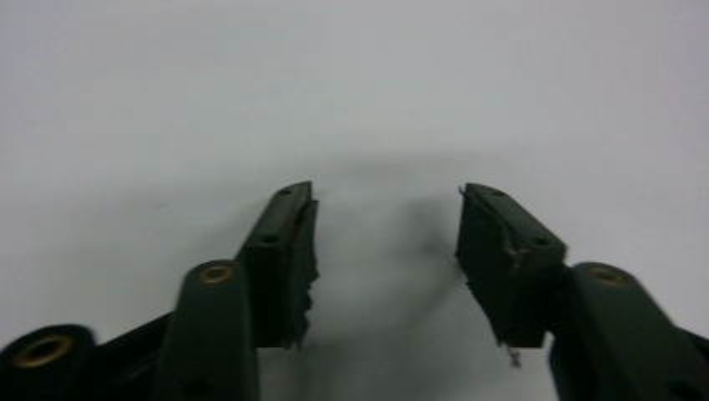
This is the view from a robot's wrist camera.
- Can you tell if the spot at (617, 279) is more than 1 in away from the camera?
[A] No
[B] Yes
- B
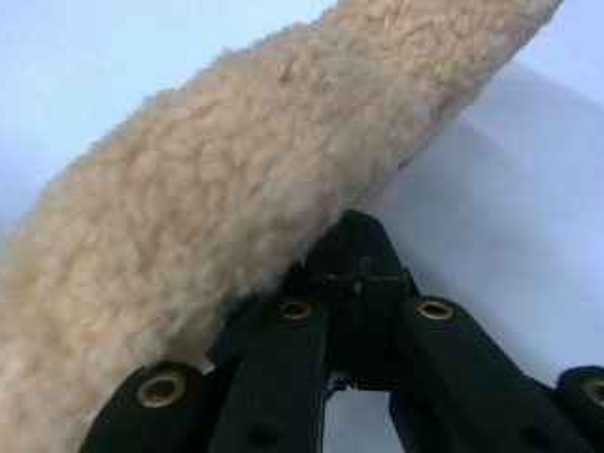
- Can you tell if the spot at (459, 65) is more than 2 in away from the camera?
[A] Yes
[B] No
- A
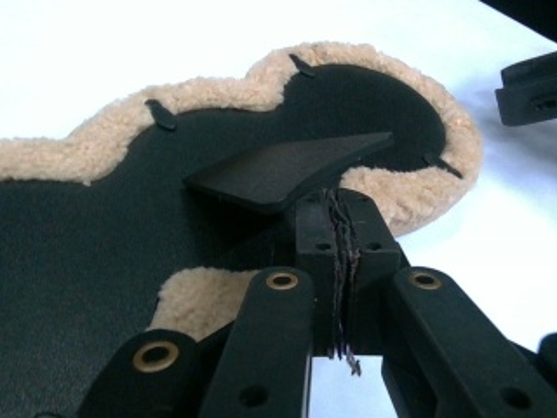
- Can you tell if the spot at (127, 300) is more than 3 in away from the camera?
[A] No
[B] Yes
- B
